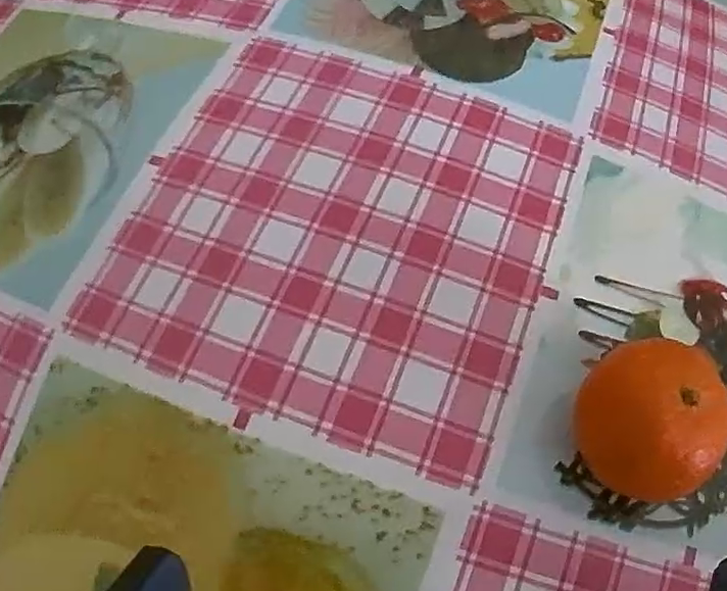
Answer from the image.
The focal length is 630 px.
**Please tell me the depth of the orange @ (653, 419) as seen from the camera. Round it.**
Maybe 13 cm.

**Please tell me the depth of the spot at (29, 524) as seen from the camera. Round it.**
Maybe 14 cm.

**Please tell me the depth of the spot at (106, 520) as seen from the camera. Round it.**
Maybe 14 cm.

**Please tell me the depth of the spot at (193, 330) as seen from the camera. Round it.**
Maybe 17 cm.

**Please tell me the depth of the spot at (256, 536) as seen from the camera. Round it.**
Maybe 14 cm.

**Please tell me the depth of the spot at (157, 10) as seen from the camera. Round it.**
Maybe 22 cm.

